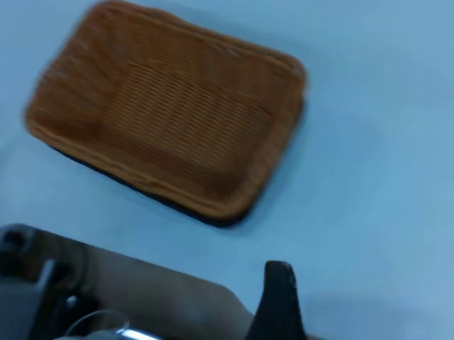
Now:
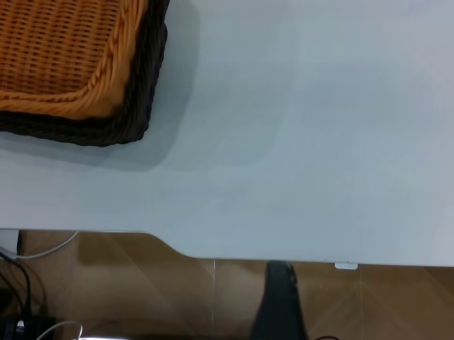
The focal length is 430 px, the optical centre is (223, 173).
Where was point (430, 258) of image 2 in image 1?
out of view
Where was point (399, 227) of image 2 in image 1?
out of view
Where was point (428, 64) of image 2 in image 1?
out of view
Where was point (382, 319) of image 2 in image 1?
out of view
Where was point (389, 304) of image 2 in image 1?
out of view
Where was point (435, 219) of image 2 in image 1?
out of view
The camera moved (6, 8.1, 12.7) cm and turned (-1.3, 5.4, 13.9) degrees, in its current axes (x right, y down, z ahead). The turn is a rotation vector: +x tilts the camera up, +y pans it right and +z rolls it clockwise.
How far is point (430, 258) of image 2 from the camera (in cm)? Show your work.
Same point in image 1: out of view, so can't triangulate
Depth ≈ 41.1 cm
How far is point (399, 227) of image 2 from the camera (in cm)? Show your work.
Same point in image 1: out of view, so can't triangulate
Depth ≈ 41.8 cm
